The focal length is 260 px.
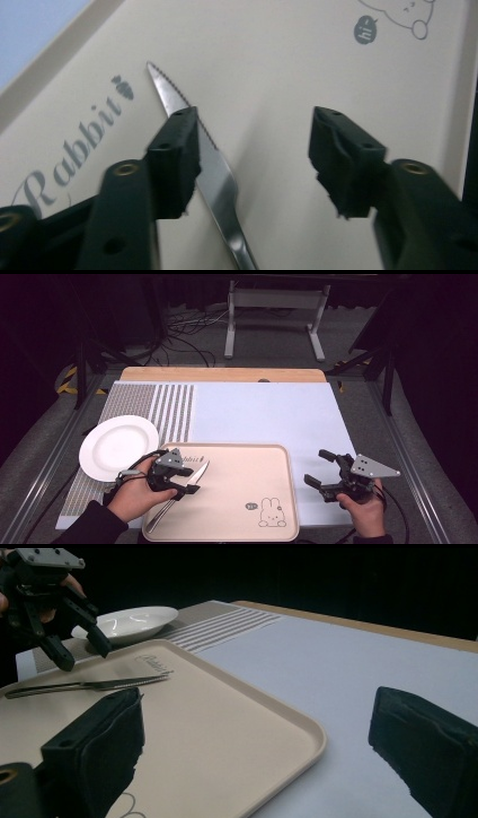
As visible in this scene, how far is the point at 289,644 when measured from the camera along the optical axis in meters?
0.443

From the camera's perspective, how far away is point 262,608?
65.3cm

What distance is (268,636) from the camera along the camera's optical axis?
483 millimetres

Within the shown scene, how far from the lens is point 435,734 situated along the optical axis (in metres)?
0.068

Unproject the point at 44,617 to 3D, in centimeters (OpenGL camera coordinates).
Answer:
(-24.7, 8.4, -32.4)

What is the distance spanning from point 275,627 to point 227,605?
222 mm

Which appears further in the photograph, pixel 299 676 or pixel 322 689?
pixel 299 676

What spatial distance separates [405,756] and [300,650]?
1.159ft

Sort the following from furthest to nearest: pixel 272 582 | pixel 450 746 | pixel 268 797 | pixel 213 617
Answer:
pixel 272 582
pixel 213 617
pixel 268 797
pixel 450 746

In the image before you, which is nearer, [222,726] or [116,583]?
[222,726]

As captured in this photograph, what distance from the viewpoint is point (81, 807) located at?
6.0cm

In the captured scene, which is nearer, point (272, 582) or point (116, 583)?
point (116, 583)

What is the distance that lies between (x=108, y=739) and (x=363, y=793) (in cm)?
19.1

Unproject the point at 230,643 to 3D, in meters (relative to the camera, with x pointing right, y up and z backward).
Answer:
(-0.016, 0.071, -0.467)

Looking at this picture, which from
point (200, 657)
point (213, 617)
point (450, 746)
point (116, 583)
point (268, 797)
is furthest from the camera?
point (116, 583)

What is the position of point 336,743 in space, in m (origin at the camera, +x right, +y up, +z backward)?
(0.088, -0.055, -0.241)

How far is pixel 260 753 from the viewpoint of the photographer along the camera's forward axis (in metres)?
0.234

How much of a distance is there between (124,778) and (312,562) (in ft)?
3.672

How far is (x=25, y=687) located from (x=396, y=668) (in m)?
0.527

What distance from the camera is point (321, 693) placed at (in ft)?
1.019

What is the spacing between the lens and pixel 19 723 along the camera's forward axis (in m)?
0.301

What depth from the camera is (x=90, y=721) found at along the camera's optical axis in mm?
68

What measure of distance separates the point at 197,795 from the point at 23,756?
19.0 centimetres
